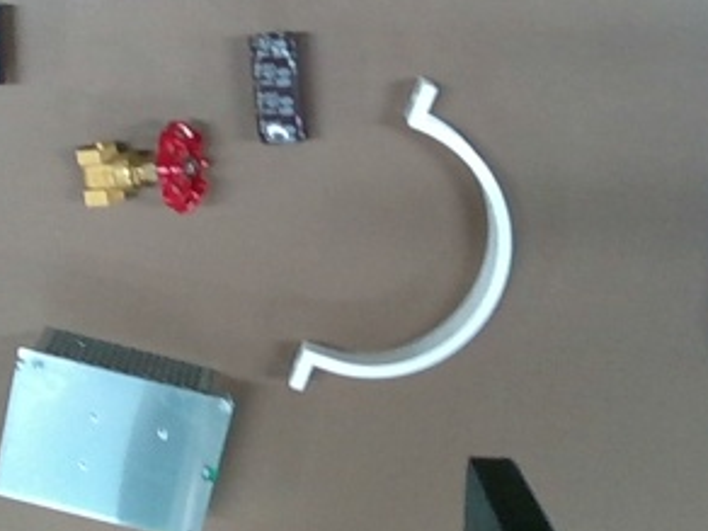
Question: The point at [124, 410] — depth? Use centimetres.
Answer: 55.5cm

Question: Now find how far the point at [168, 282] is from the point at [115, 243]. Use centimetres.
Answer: 4.0cm

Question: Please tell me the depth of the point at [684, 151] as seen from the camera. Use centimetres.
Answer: 56.8cm

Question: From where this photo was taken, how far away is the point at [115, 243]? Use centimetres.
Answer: 55.9cm

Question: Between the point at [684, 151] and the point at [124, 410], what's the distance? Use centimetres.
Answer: 36.1cm

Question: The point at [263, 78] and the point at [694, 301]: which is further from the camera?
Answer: The point at [694, 301]

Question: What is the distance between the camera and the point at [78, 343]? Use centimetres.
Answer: 56.7cm

